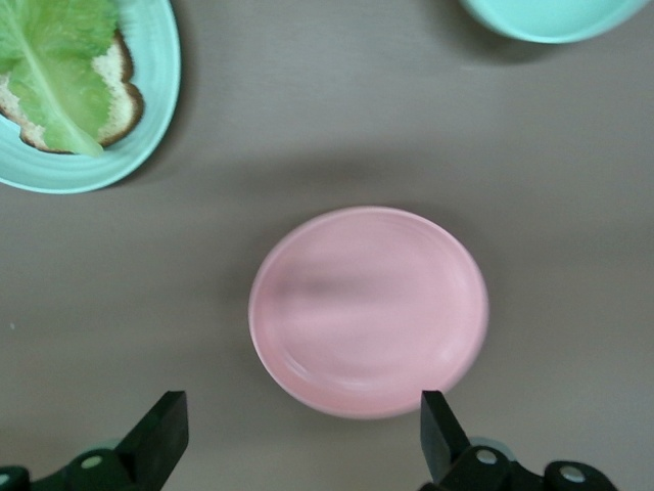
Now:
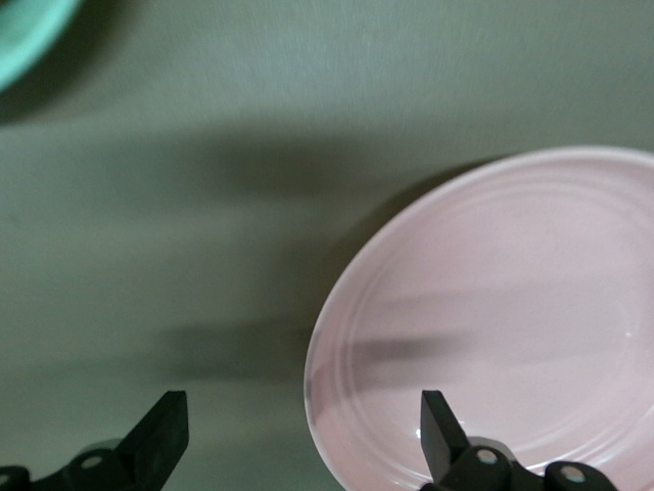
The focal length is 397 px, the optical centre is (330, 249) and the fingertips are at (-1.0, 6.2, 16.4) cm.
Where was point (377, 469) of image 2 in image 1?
[284, 362]
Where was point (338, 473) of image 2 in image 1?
[266, 363]
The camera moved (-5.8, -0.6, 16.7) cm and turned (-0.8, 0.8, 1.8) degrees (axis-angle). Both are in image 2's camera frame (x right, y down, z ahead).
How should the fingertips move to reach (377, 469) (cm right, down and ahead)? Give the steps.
In image 1: (284, 362)
Lens distortion: small
Corrected for the turn = (284, 362) rotated by (0.8, -0.8, -1.8) degrees = (282, 358)
Parallax in y = 358 - 469 = -111 px
Pixels from centre = 358 - 249 = 109 px
Depth = (focal length * move down - pixels from centre * move ahead) / parallax = (397 * (-0.6) - 109 * 16.7) / (-111) = (-238.2 - 1820.3) / (-111) = -2058.5 / (-111) = 18.5 cm
Right of the camera = (x - centre x) * depth / focal length = (377 - 330) * 18.5 / 397 = 2.2 cm
Down from the camera = (y - centre y) * depth / focal length = (469 - 249) * 18.5 / 397 = 10.3 cm
Offset = (right, down, depth) - fingertips = (2.2, 10.3, 18.5) - (-1.0, 6.2, 16.4) = (3.2, 4.1, 2.1) cm
If I closed now, would that point be between the fingertips? no
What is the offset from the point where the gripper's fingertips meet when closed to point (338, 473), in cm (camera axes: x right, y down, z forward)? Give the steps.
In image 1: (266, 363)
Lens distortion: small
Corrected for the turn = (266, 363) rotated by (0.8, -0.8, -1.8) degrees = (264, 359)
Parallax in y = 359 - 473 = -114 px
Pixels from centre = 359 - 249 = 110 px
Depth = (focal length * move down - pixels from centre * move ahead) / parallax = (397 * (-0.6) - 110 * 16.7) / (-114) = (-238.2 - 1837) / (-114) = -2075.2 / (-114) = 18.2 cm
Right of the camera = (x - centre x) * depth / focal length = (338 - 330) * 18.2 / 397 = 0.4 cm
Down from the camera = (y - centre y) * depth / focal length = (473 - 249) * 18.2 / 397 = 10.3 cm
Offset = (right, down, depth) - fingertips = (0.4, 10.3, 18.2) - (-1.0, 6.2, 16.4) = (1.4, 4.1, 1.8) cm
If I closed now, would that point be between the fingertips? no
